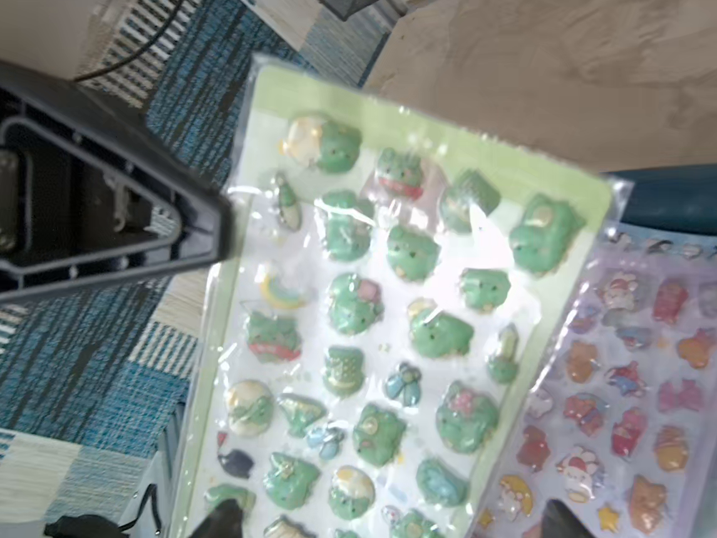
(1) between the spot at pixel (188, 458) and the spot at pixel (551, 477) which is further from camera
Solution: The spot at pixel (551, 477) sits farther back.
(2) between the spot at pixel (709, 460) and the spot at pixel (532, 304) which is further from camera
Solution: The spot at pixel (709, 460) sits farther back.
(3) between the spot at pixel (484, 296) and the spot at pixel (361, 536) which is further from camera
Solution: The spot at pixel (361, 536) sits farther back.
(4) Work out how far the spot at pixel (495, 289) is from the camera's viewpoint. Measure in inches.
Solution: The spot at pixel (495, 289) sits about 4.5 inches away.
